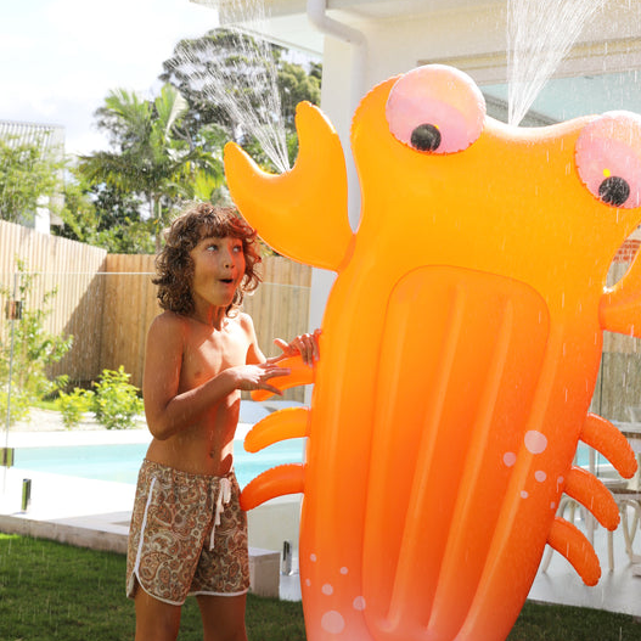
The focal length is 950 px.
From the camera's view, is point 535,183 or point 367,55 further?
point 367,55

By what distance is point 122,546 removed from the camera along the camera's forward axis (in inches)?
191

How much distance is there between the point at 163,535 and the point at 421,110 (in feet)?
3.75

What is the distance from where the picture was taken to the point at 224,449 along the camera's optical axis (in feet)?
7.69

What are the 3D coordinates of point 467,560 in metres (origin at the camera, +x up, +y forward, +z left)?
(-0.57, 2.27, -0.35)

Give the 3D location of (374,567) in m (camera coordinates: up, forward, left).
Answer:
(-0.59, 2.30, -0.13)

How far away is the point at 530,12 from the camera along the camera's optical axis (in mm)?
4612

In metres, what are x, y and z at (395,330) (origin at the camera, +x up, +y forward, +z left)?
(-0.02, 2.28, -0.18)

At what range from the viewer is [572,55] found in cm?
453

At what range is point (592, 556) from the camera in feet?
7.52

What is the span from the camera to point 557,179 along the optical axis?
2219 millimetres

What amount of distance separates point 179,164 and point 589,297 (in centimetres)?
1915

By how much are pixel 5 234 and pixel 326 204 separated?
40.2 ft

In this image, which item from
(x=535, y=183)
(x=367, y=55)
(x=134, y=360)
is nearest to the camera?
(x=535, y=183)

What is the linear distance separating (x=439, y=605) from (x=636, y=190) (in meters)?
1.07

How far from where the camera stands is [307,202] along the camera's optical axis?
2.35 meters

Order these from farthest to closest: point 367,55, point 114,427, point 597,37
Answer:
point 114,427 → point 367,55 → point 597,37

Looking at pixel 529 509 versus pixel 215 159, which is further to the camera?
pixel 215 159

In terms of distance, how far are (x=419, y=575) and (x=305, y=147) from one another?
3.54ft

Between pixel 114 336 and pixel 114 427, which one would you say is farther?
pixel 114 336

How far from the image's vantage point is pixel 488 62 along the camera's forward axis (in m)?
4.83

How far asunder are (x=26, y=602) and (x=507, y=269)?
2809 millimetres

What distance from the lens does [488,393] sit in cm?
227
